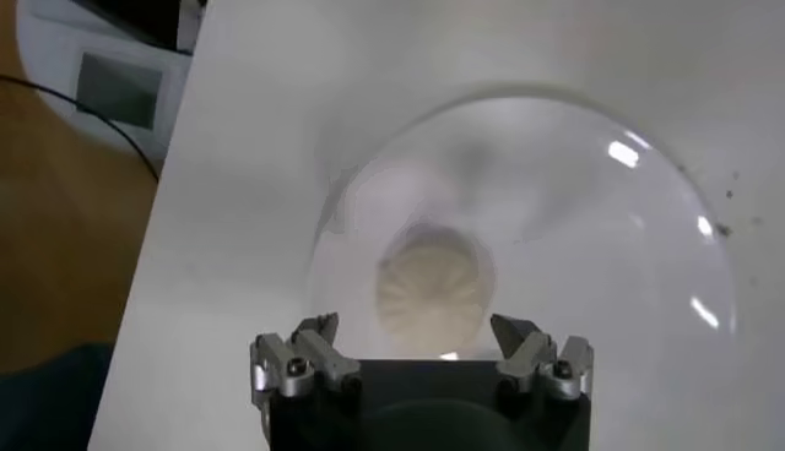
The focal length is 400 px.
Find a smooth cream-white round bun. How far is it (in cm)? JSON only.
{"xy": [432, 292], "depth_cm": 31.5}
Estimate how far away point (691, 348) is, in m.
0.313
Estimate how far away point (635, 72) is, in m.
0.329
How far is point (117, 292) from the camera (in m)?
1.022
